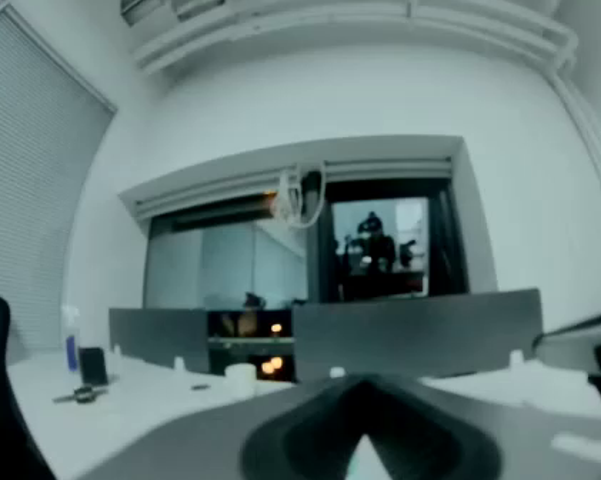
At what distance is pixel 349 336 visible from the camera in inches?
22.22

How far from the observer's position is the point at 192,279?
155.0cm

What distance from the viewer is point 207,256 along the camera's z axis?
1575 millimetres

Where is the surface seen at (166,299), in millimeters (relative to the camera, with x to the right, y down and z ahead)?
(-1018, 405, 1530)

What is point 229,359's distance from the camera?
1.292m

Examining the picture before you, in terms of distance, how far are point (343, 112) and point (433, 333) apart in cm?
108.8

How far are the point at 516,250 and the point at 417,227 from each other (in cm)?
63.9

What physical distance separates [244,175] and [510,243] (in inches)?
54.05

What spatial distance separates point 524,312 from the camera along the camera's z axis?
387mm

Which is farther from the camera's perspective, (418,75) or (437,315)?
(418,75)

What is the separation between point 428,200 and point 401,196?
0.190 metres

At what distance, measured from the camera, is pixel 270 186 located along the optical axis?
3.983 ft

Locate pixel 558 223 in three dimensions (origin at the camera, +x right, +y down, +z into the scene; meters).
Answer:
(1.166, -0.133, 0.547)

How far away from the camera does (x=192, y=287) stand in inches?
60.19

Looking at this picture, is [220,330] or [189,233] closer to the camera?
[220,330]

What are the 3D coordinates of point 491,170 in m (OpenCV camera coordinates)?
(0.837, -0.357, 0.719)

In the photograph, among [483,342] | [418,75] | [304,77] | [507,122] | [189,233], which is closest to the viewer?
[483,342]

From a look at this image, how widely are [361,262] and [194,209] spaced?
1288 millimetres

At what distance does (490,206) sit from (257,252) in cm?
133.7

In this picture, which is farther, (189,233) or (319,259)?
(189,233)

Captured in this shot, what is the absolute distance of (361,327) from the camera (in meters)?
0.558

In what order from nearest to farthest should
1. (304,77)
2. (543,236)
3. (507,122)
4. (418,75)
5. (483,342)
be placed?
(483,342)
(543,236)
(507,122)
(418,75)
(304,77)

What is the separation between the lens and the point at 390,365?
50.0 cm
